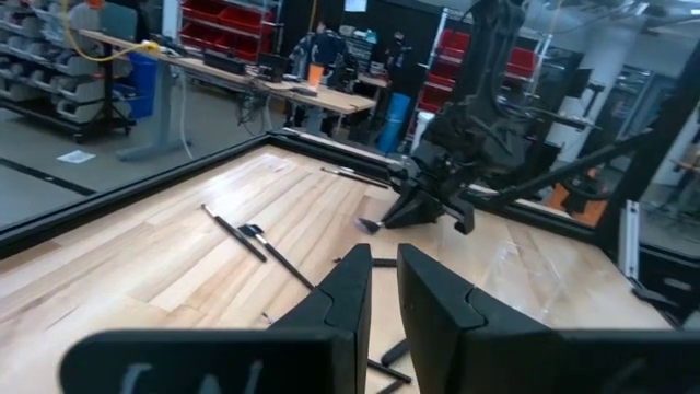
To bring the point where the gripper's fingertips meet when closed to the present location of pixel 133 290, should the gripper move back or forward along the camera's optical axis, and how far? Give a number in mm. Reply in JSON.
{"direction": "forward", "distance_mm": 202}

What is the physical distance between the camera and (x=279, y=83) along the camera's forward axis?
2.120 meters

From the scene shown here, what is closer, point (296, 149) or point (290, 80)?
point (296, 149)

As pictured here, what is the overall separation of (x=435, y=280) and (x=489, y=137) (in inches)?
19.15

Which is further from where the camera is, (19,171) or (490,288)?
(19,171)

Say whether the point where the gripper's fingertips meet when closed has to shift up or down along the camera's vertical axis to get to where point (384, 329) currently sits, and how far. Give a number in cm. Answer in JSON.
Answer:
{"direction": "down", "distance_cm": 10.7}

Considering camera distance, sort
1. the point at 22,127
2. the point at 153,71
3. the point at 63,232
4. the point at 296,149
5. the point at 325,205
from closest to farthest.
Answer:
the point at 63,232, the point at 325,205, the point at 296,149, the point at 22,127, the point at 153,71

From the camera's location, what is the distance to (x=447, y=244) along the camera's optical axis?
1.826 feet

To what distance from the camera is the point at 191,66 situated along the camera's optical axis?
2077mm

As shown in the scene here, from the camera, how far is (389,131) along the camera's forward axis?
3854mm

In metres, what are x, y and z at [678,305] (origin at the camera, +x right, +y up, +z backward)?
(0.656, -0.213, -0.707)

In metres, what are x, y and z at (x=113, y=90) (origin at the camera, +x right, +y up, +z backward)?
(-1.846, 0.846, -2.703)

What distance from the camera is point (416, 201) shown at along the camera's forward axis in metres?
0.560

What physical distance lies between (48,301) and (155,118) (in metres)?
2.825

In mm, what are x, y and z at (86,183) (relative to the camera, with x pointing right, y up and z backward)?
(-1575, 100, -2078)

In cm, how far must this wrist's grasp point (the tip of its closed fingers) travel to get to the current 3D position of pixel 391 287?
31.6

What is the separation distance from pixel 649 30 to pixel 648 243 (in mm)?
4382

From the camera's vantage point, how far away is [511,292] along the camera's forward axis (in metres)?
0.469

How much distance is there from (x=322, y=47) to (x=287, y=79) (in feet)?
2.087

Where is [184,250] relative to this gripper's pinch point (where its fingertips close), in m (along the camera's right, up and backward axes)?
(-0.192, -0.035, -0.271)

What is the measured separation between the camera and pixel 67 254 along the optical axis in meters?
0.331

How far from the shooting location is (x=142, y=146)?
8.978 ft

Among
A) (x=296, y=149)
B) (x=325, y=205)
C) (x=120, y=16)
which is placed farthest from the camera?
(x=120, y=16)

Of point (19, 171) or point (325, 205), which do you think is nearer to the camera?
point (325, 205)

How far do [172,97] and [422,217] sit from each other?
2914 millimetres

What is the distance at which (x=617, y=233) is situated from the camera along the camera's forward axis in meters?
0.690

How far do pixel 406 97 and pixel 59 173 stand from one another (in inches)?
119.21
